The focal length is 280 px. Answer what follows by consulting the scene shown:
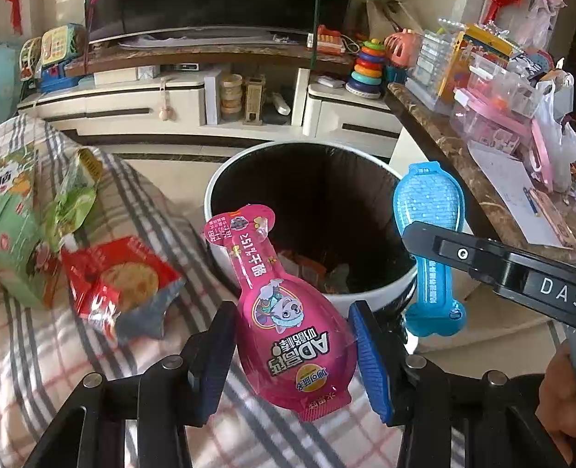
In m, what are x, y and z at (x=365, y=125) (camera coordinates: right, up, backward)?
(0.305, 0.431, -1.036)

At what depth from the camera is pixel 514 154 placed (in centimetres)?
50.4

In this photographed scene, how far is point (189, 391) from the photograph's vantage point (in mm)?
67

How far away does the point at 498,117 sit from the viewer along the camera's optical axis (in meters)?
0.430

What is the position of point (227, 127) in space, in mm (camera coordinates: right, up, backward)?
(-248, 434, -1083)

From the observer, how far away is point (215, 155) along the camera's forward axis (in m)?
1.129

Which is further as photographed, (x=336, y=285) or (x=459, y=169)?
(x=459, y=169)

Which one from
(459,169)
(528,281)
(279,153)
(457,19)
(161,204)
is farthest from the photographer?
(457,19)

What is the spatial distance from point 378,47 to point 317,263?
0.935m

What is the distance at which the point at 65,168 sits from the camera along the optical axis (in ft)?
0.896

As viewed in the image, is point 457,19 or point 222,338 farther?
point 457,19

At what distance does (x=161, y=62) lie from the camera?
87.3cm

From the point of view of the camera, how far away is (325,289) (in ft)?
0.924

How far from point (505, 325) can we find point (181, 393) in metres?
0.873

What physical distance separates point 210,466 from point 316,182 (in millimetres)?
300

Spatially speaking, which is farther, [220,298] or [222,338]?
[220,298]

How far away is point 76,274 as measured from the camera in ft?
0.460

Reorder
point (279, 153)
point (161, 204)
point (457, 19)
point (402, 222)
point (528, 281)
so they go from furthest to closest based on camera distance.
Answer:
point (457, 19) > point (279, 153) > point (161, 204) > point (402, 222) > point (528, 281)

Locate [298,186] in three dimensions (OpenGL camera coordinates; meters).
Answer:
(0.013, 0.055, -0.331)

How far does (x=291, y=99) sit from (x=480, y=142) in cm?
87.2

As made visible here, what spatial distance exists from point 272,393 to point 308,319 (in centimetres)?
3.2

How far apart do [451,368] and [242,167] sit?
68.6 centimetres

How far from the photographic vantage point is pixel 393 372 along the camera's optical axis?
0.072 m
